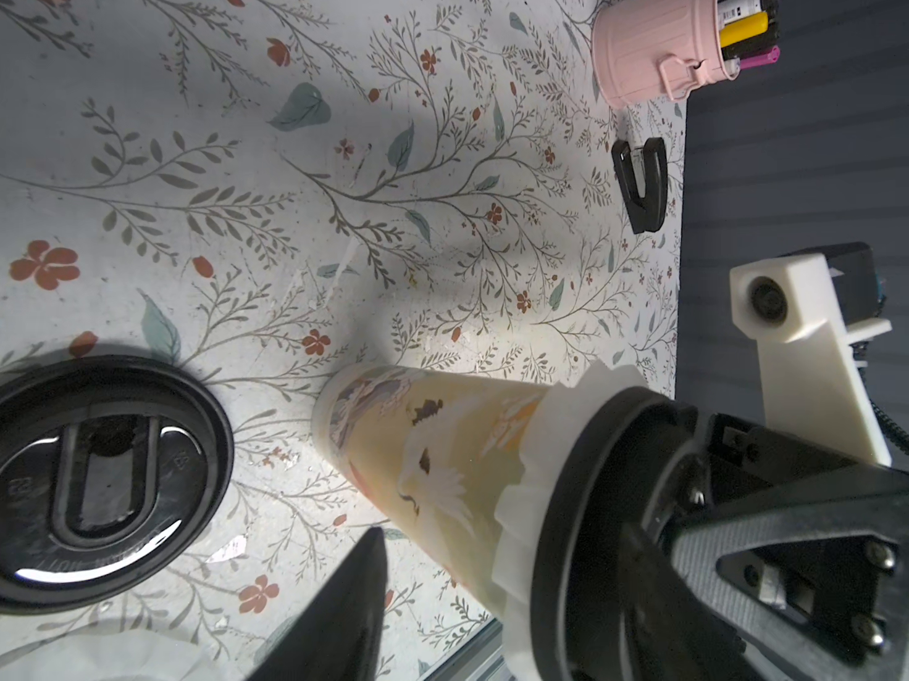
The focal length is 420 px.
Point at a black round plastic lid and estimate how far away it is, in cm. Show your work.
Position in the image: (74, 478)
Edges: (18, 378), (122, 591)
Size in the image = √((122 - 18)² + (591 - 378)²) = 237 px
Physical size ≈ 8.3 cm
Distance from the camera = focal length · physical size / size in the image = 420 · 8.3 / 237 = 14.7 cm
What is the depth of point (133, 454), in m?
0.16
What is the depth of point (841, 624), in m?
0.12
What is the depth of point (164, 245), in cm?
17.6
